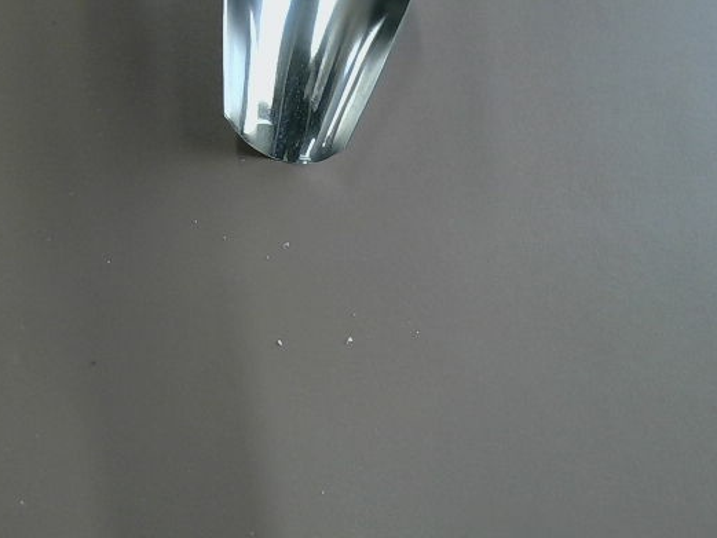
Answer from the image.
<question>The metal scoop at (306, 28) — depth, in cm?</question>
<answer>Roughly 33.1 cm from the viewpoint.</answer>
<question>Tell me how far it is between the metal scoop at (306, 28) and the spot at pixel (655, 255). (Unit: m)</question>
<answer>Best guess: 0.228 m.</answer>
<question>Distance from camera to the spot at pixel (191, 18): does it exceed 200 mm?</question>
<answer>Yes</answer>
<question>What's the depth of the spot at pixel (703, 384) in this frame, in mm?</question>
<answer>Roughly 363 mm.</answer>
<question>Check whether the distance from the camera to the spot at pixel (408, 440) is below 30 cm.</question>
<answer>No</answer>
